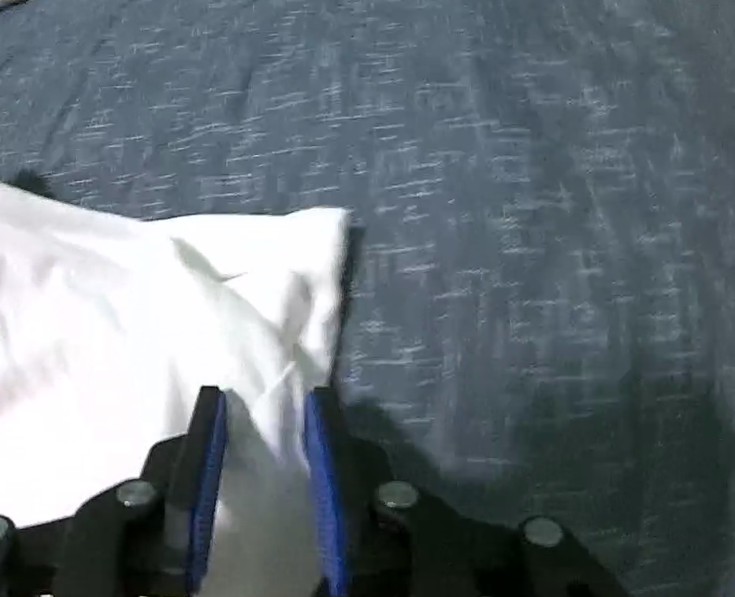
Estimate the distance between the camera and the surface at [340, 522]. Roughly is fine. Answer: Approximately 8 centimeters.
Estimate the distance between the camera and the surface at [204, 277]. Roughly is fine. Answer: Approximately 14 centimeters.
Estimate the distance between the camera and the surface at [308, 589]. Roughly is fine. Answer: Approximately 11 centimeters.
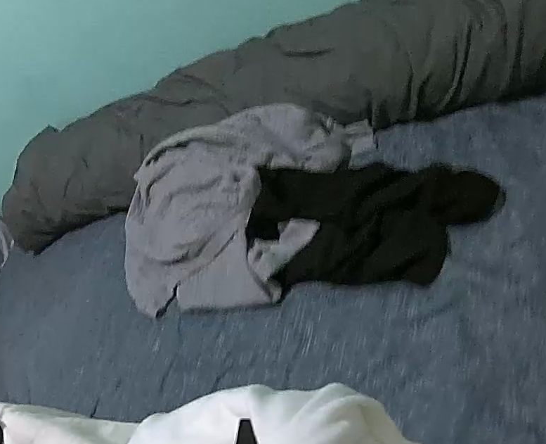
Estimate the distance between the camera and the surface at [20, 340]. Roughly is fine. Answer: Approximately 92 centimeters.
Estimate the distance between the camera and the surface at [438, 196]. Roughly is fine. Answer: Approximately 55 centimeters.
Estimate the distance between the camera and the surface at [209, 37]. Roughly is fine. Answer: Approximately 102 centimeters.
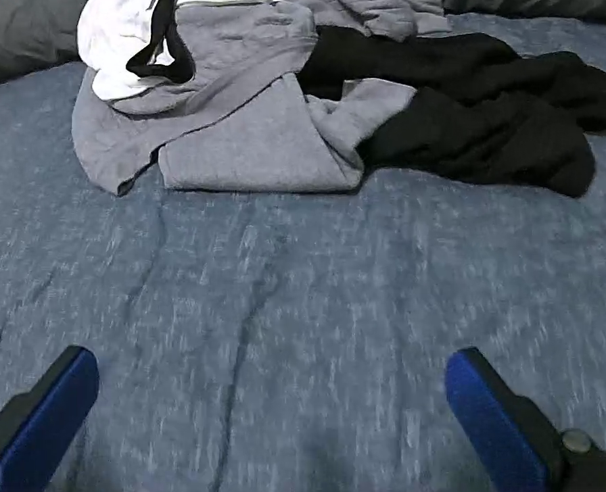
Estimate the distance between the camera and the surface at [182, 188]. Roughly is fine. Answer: Approximately 39 centimeters.
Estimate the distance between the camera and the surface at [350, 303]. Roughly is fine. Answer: Approximately 29 centimeters.
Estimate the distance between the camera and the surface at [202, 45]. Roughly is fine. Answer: Approximately 43 centimeters.
